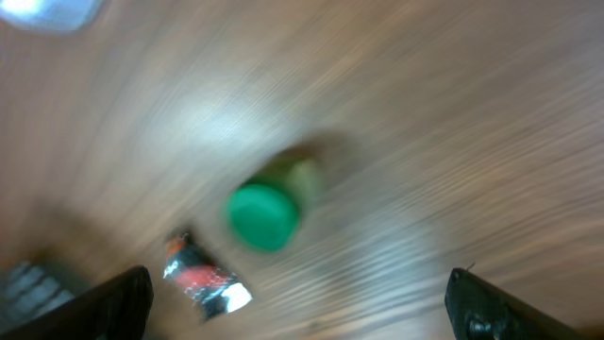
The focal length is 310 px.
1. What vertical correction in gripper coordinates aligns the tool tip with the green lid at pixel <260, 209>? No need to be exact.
0.06 m down
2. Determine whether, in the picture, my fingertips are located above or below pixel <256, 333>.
above
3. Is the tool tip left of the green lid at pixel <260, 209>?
no
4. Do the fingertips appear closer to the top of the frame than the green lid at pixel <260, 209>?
no
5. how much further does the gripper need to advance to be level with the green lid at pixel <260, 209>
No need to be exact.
0.14 m
